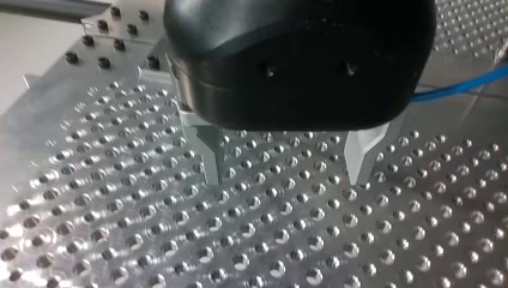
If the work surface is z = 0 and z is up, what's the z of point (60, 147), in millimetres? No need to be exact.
~0mm
